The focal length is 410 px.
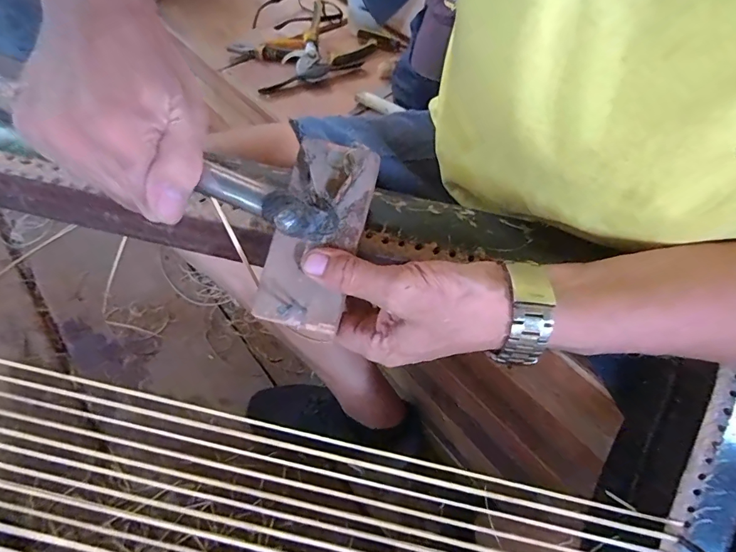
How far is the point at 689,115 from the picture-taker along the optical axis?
189 millimetres

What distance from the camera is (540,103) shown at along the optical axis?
0.242m

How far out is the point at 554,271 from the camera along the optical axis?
261 mm

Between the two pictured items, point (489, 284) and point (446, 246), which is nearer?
point (489, 284)

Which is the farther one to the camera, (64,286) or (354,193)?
(64,286)

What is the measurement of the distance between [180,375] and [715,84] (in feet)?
2.522

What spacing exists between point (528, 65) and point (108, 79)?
22.1 centimetres

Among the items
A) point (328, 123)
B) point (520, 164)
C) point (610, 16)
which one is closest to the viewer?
point (610, 16)

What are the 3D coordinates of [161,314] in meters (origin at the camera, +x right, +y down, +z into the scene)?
(-0.392, 0.073, 0.780)

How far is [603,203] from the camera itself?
0.866 ft

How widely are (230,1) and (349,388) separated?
82.8 cm

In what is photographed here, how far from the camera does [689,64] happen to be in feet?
0.597

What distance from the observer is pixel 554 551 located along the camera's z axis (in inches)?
11.91

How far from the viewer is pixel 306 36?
0.749 m

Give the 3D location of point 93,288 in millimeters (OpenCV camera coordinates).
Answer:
(-542, 24, 811)

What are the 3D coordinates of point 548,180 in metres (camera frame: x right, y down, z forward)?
(0.122, -0.065, 0.278)

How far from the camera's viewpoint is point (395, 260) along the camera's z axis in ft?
0.978

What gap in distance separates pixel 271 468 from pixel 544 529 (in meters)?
0.207

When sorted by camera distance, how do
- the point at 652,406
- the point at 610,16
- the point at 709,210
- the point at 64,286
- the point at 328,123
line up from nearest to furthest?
the point at 610,16 < the point at 709,210 < the point at 652,406 < the point at 328,123 < the point at 64,286

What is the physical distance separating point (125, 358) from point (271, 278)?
611 millimetres

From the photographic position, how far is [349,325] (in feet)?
0.923

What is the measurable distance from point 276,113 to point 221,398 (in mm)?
491

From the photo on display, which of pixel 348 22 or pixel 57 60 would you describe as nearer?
pixel 57 60
